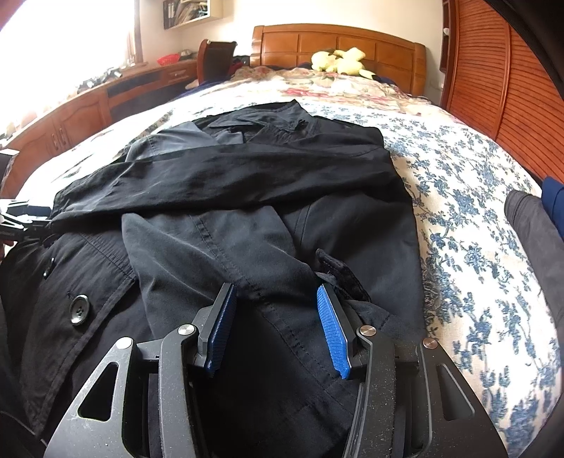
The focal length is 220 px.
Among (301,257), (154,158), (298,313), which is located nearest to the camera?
(298,313)

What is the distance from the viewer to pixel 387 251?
0.502ft

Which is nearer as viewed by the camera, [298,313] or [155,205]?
[298,313]

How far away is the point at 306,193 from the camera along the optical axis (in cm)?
18.9

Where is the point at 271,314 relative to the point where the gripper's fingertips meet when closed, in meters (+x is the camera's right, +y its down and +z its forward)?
(-0.003, 0.006, -0.020)

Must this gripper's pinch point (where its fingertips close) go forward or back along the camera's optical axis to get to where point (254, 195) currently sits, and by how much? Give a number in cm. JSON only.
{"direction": "forward", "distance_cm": 5.7}

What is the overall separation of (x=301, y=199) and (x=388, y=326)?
128mm

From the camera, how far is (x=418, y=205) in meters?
0.221

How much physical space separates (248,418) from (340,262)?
102mm

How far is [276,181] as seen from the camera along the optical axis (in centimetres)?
19.5

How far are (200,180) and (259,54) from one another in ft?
6.261

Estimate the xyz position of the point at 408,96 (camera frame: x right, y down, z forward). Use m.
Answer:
(0.898, -0.937, 1.050)

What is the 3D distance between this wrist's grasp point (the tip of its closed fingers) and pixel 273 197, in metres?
0.090

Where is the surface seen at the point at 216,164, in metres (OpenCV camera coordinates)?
(-0.059, -0.069, 0.203)

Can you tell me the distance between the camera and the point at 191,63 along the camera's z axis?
1.348 m

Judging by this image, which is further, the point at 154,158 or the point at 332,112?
the point at 332,112

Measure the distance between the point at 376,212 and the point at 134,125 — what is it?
76.0 centimetres

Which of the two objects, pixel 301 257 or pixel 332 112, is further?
pixel 332 112

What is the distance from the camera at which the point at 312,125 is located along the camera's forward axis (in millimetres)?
364

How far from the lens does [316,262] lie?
144 millimetres

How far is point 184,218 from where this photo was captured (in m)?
0.167

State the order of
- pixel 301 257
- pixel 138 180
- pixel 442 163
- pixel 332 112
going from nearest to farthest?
1. pixel 301 257
2. pixel 138 180
3. pixel 442 163
4. pixel 332 112

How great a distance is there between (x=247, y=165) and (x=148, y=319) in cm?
16.0

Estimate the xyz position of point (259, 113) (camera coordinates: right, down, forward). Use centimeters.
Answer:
(-3.5, -25.9, 41.6)

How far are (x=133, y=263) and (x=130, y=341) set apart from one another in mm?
81

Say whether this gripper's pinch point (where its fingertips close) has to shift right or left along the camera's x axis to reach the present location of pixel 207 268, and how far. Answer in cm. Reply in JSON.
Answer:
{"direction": "left", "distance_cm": 4.2}

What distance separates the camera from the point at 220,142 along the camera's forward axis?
1.093 ft
